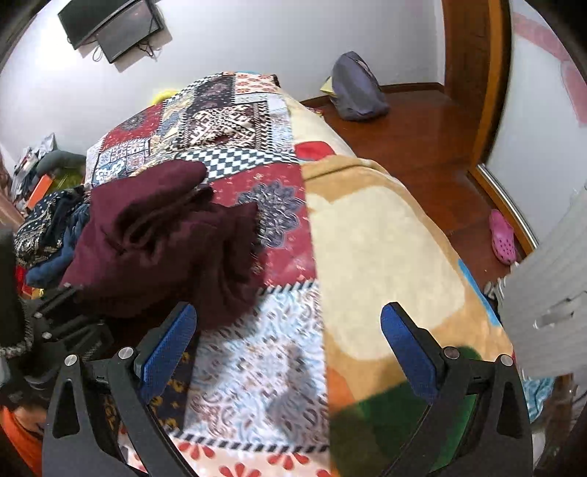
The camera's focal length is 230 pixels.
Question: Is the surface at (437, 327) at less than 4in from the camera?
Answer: nope

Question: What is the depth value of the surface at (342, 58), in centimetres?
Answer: 102.0cm, roughly.

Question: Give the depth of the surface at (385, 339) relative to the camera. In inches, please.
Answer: Roughly 6.7in from the viewpoint.

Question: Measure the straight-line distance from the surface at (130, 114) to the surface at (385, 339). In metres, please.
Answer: About 1.761m apart.

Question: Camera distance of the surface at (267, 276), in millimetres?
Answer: Approximately 244mm.

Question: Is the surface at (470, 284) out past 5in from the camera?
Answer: yep

